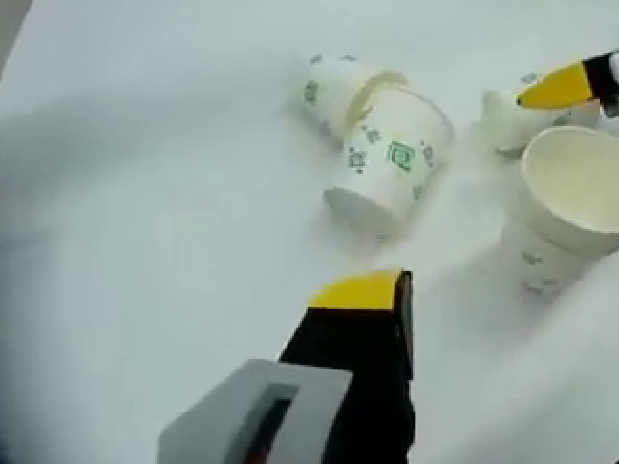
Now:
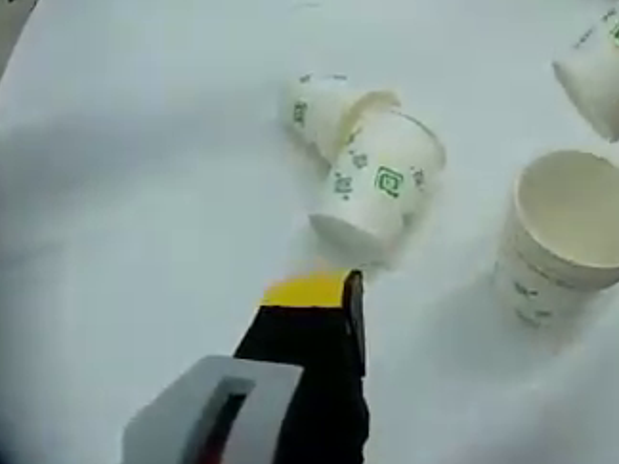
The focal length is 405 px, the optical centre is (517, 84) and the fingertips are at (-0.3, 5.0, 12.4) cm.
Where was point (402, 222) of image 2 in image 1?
[413, 195]
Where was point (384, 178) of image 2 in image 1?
[396, 152]
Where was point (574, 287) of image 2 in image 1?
[578, 253]
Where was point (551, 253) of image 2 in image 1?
[558, 219]
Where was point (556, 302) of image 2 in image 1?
[561, 270]
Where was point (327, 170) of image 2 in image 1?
[340, 147]
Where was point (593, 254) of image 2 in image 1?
[597, 220]
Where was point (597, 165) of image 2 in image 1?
[598, 140]
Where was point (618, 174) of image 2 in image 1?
[617, 148]
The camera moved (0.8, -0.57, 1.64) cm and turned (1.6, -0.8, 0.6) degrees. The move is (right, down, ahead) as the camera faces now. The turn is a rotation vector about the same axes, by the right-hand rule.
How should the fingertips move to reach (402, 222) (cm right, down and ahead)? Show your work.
Match in image 1: (413, 195)
Lens distortion: too large to triangulate
Estimated depth ≈ 22.9 cm
Right of the camera ≈ -7.0 cm
Down from the camera ≈ 8.4 cm
Offset = (right, down, depth) - fingertips = (-7.0, 8.4, 22.9) - (-0.3, 5.0, 12.4) = (-6.7, 3.4, 10.5) cm
Between the fingers? no
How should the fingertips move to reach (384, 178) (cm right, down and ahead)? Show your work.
Match in image 1: (396, 152)
Lens distortion: too large to triangulate
Estimated depth ≈ 22.7 cm
Right of the camera ≈ -7.9 cm
Down from the camera ≈ 5.6 cm
Offset = (right, down, depth) - fingertips = (-7.9, 5.6, 22.7) - (-0.3, 5.0, 12.4) = (-7.6, 0.6, 10.3) cm
Between the fingers? no
